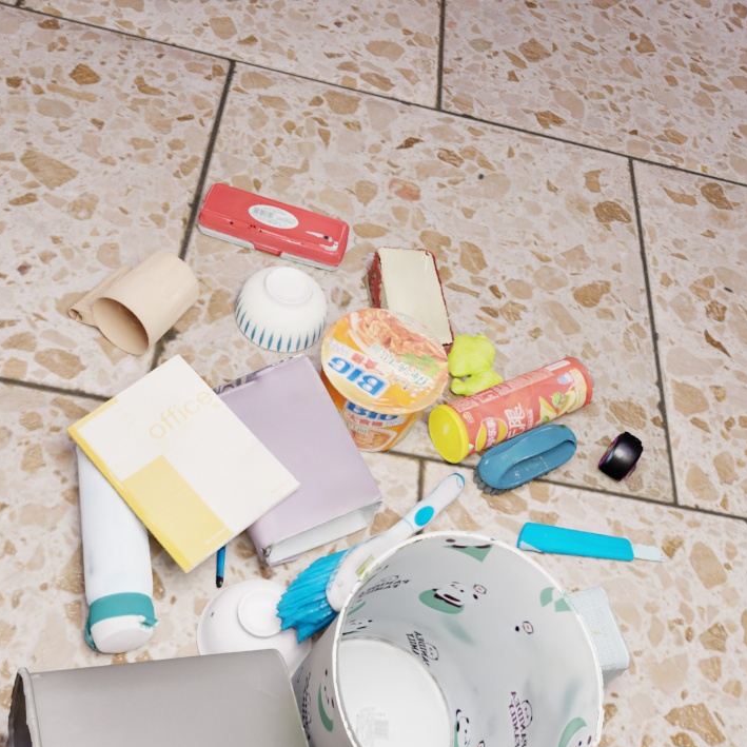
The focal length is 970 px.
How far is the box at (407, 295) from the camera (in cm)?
125.1
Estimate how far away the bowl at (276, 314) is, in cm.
121.3
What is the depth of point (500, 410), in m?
1.16
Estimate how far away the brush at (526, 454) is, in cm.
116.1
